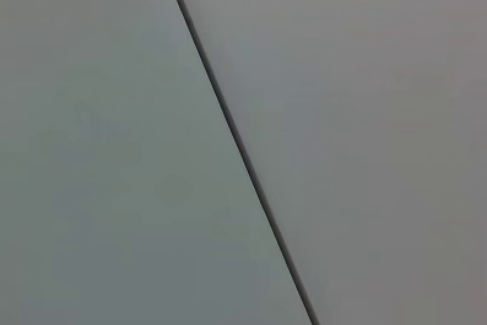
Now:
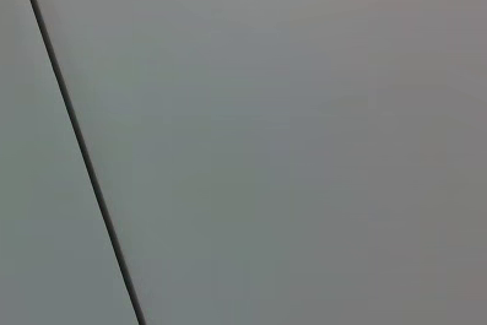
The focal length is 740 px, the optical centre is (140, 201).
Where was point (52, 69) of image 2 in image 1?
[178, 3]
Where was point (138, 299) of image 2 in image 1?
[275, 218]
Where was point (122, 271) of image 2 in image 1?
[258, 192]
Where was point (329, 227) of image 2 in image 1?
[464, 141]
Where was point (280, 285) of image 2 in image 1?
[417, 199]
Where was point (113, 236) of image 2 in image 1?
[247, 159]
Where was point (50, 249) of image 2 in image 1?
[189, 174]
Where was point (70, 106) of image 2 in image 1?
[198, 38]
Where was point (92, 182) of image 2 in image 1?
[224, 109]
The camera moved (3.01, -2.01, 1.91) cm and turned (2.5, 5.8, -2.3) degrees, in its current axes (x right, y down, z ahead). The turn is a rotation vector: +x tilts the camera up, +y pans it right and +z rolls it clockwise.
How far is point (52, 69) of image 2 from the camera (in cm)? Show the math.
In image 1: (178, 3)
Lens distortion: small
Without the rotation = (178, 3) rotated by (-2.5, -5.8, 2.3) degrees = (110, 38)
Parallax in x = 110 − 52 = 58 px
Pixels from centre = 110 − 140 = -30 px
Depth = (focal length × move right − pixels from centre × move ahead) / parallax = (740 × 3.01 − (-30) × 1.91) / 58 = (2227.4 − (-57.3)) / 58 = 2284.7 / 58 = 39.4 cm
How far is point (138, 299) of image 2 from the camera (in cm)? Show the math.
In image 1: (275, 218)
Lens distortion: small
Without the rotation = (275, 218) rotated by (-2.5, -5.8, 2.3) degrees = (198, 254)
Parallax in x = 198 − 138 = 60 px
Pixels from centre = 198 − 140 = 58 px
Depth = (focal length × move right − pixels from centre × move ahead) / parallax = (740 × 3.01 − 58 × 1.91) / 60 = (2227.4 − 110.78) / 60 = 2116.62 / 60 = 35.3 cm
